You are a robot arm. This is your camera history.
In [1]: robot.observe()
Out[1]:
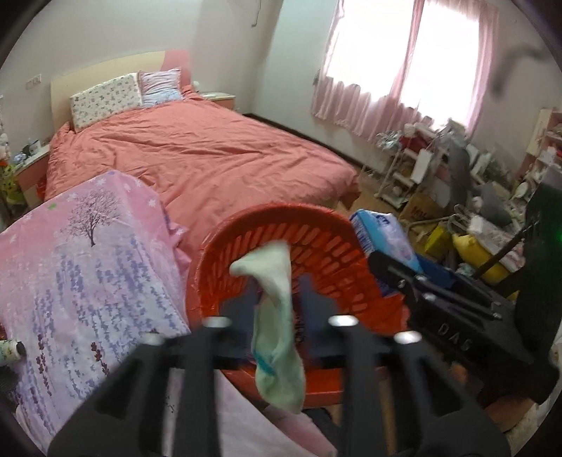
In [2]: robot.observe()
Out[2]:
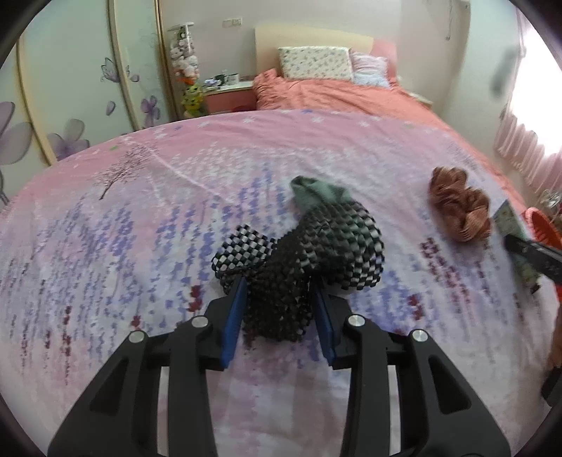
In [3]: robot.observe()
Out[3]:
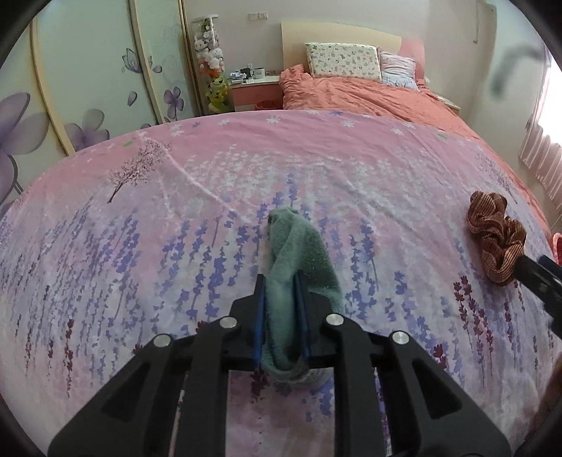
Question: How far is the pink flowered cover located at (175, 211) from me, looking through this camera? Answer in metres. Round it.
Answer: 0.2 metres

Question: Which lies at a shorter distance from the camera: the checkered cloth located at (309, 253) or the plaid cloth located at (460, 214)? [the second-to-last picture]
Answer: The checkered cloth

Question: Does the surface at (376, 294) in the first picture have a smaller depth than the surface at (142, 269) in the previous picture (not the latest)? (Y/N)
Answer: N

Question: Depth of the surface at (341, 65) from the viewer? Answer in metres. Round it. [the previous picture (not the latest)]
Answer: 1.5 metres

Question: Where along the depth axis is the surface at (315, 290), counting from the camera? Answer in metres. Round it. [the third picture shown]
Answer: 0.1 metres

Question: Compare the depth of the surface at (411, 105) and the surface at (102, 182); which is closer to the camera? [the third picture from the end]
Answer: The surface at (102, 182)

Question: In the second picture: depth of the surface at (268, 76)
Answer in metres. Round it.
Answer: 1.4 metres

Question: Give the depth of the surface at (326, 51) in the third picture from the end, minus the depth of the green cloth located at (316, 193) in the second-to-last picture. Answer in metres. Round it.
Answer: 1.5 metres

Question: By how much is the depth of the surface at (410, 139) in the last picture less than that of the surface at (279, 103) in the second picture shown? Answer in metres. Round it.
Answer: 0.8 metres

